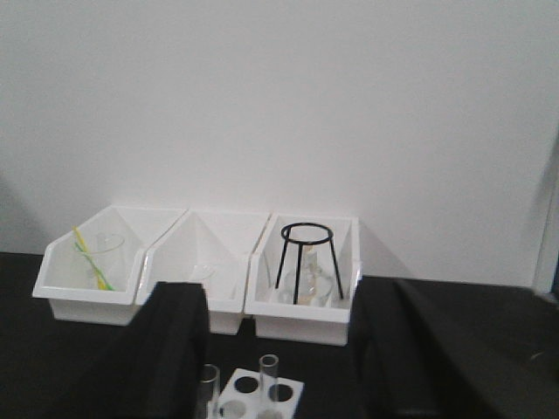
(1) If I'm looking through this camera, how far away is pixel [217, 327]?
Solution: From the lens, pixel [217, 327] is about 631 millimeters away.
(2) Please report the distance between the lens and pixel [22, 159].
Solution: Relative to the camera, pixel [22, 159] sits at a depth of 836 millimeters.
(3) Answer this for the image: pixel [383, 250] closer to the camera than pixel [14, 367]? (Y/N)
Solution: N
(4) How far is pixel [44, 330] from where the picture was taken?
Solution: Pixel [44, 330] is at a depth of 647 millimeters.
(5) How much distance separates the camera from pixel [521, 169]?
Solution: Pixel [521, 169] is at a depth of 710 millimeters.
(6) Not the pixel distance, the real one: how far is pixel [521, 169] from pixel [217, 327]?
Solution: The actual distance between pixel [521, 169] and pixel [217, 327] is close to 543 millimeters.
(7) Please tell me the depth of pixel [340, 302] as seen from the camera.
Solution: The camera's distance to pixel [340, 302] comes out to 713 millimeters.
